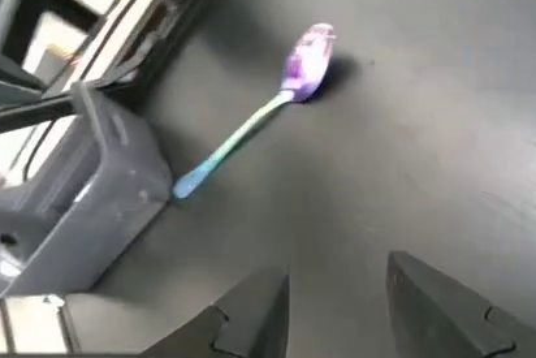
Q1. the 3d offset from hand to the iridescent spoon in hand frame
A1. In the tool frame, the iridescent spoon is offset from the fingertips by 0.1 centimeters left, 3.9 centimeters up and 26.3 centimeters forward.

